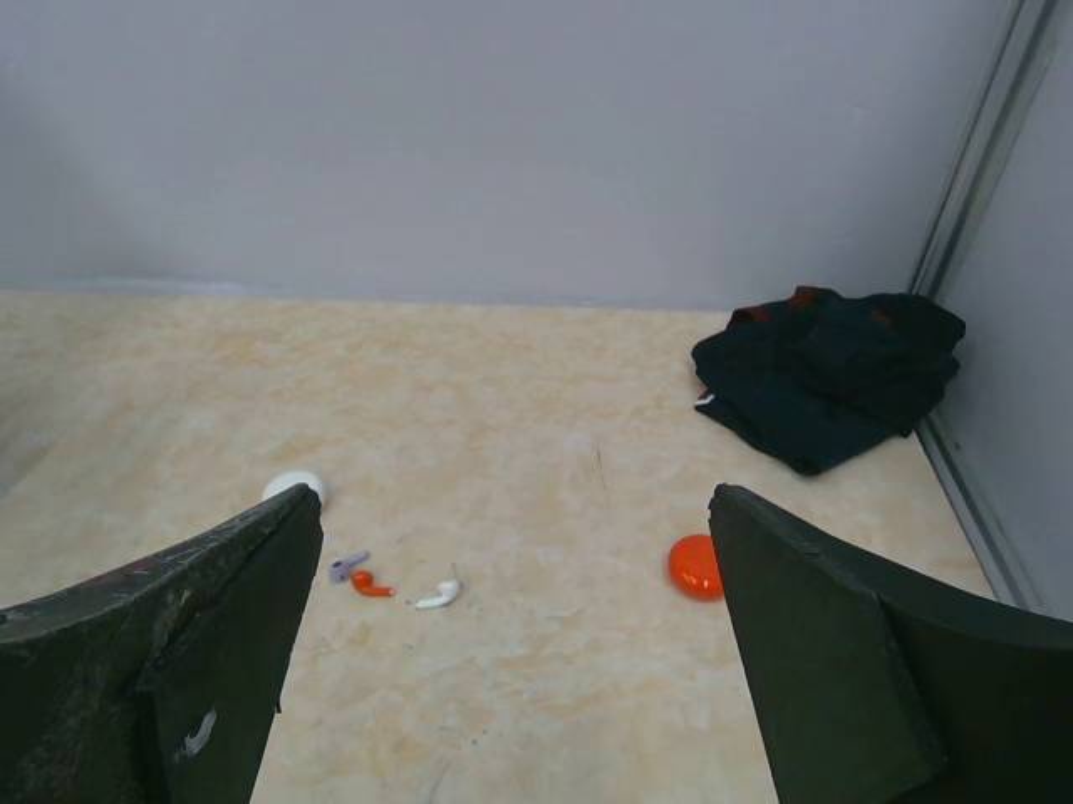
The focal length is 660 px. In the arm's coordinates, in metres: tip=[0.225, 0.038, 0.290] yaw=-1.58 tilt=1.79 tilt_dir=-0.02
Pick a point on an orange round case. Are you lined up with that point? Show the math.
Orange round case: at (691, 566)
Where the gripper would land, going straight down: below the image
Offset right in the image ~ 0.104 m
Offset up in the image ~ 0.183 m
Image right, in the arm's axes = (cos(yaw), sin(yaw)) = (cos(-1.58), sin(-1.58)) = (-0.009, -1.000)
Image up, in the arm's axes = (-sin(yaw), cos(yaw)) = (1.000, -0.009)
Move = offset right * image right + offset up * image up = 0.104 * (-0.009, -1.000) + 0.183 * (1.000, -0.009) = (0.182, -0.106) m
New position = tip + move = (0.225, 0.038) + (0.182, -0.106) = (0.407, -0.068) m
Length of the move = sqrt(0.182**2 + (-0.106)**2) = 0.211 m
Lined up (within 0.02 m)? 0.211 >= 0.02, so no
